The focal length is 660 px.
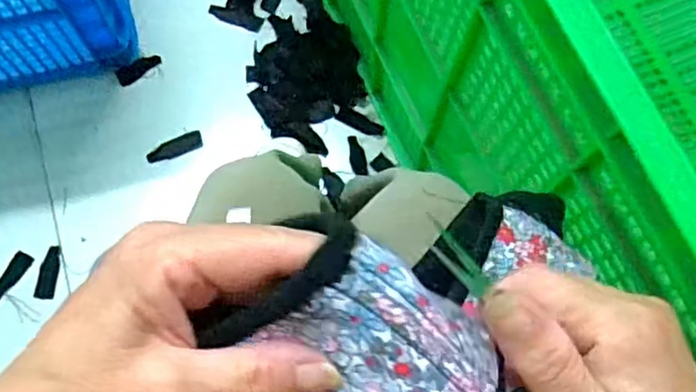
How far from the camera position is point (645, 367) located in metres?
0.215

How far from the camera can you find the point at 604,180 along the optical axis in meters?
0.436

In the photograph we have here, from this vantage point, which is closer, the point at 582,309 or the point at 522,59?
the point at 582,309

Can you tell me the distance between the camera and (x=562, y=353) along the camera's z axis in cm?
21.2

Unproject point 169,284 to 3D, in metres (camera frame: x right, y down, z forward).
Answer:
(-0.054, 0.027, 0.200)

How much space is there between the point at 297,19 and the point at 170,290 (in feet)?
2.786

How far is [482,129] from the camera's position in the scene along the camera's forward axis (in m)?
0.607

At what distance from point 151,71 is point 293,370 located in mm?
827

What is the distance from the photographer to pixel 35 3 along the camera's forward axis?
78.6 cm

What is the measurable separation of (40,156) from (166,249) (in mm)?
806

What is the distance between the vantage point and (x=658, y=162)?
1.204 ft

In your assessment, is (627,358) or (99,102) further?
(99,102)

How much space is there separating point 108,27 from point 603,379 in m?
0.803

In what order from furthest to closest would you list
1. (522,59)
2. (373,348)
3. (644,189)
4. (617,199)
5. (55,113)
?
(55,113) → (522,59) → (617,199) → (644,189) → (373,348)

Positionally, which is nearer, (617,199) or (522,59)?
(617,199)

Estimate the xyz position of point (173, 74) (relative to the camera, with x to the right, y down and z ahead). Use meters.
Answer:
(-0.254, -0.177, 0.962)

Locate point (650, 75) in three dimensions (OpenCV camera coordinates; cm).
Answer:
(45.8, -18.2, 100.4)

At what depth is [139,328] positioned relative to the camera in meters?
0.200

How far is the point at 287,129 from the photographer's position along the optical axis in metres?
0.948

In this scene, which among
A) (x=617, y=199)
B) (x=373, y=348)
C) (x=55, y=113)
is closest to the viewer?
(x=373, y=348)

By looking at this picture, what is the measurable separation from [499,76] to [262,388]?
0.392 metres

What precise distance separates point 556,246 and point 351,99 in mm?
606

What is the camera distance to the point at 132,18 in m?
0.977
